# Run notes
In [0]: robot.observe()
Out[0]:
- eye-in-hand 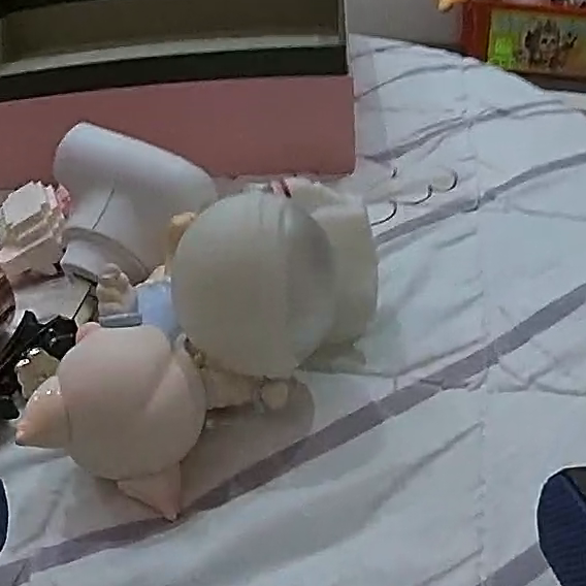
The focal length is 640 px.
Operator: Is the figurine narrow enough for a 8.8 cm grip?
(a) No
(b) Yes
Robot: (b) Yes
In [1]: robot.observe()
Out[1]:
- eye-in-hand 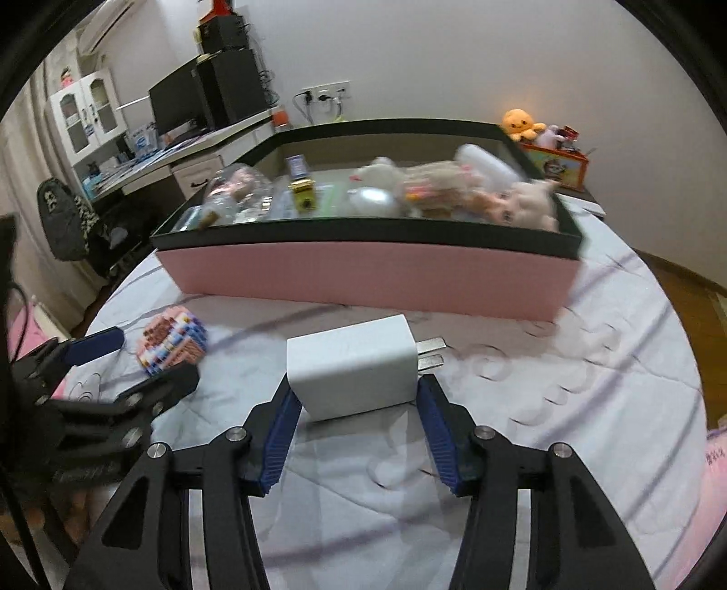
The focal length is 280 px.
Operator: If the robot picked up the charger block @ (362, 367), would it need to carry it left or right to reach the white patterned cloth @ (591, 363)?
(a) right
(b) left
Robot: (a) right
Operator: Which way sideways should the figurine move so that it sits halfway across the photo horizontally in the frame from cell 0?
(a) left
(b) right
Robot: (b) right
